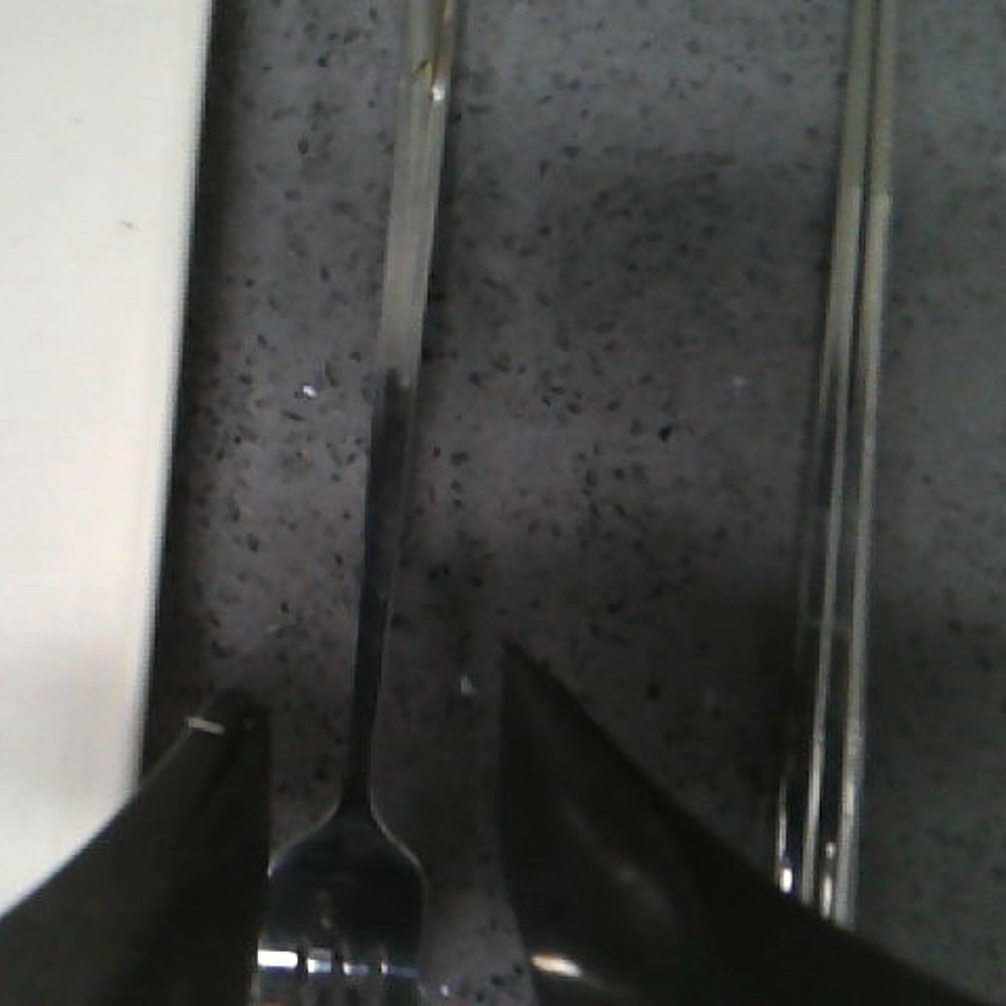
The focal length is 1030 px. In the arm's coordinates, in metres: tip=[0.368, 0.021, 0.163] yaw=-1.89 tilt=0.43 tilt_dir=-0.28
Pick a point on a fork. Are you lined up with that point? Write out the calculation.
Fork: pixel (386, 525)
Where the gripper would land: (400, 700)
Error right in the picture ≈ -0.001 m
Error up in the picture ≈ 0.028 m
Picture right, in the arm's axes = (cos(yaw), sin(yaw)) = (cos(-1.89), sin(-1.89)) = (-0.314, -0.949)
Picture up, in the arm's axes = (-sin(yaw), cos(yaw)) = (0.949, -0.314)
Move = error right × picture right + error up × picture up = -0.001 × (-0.314, -0.949) + 0.028 × (0.949, -0.314) = (0.027, -0.008) m
New position = tip + move = (0.368, 0.021) + (0.027, -0.008) = (0.395, 0.013) m
Distance to move = √(0.027² + (-0.008)²) = 0.028 m
Lined up (within 0.02 m)? 0.028 ≥ 0.02, so no
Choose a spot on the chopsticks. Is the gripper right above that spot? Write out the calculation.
Chopsticks: pixel (845, 460)
Where the gripper would land: (400, 700)
Error right in the picture ≈ 0.073 m
Error up in the picture ≈ 0.037 m
Picture right, in the arm's axes = (cos(yaw), sin(yaw)) = (cos(-1.89), sin(-1.89)) = (-0.314, -0.949)
Picture up, in the arm's axes = (-sin(yaw), cos(yaw)) = (0.949, -0.314)
Move = error right × picture right + error up × picture up = 0.073 × (-0.314, -0.949) + 0.037 × (0.949, -0.314) = (0.012, -0.081) m
New position = tip + move = (0.368, 0.021) + (0.012, -0.081) = (0.380, -0.060) m
Distance to move = √(0.012² + (-0.081)²) = 0.082 m
Lined up (within 0.02 m)? 0.082 ≥ 0.02, so no
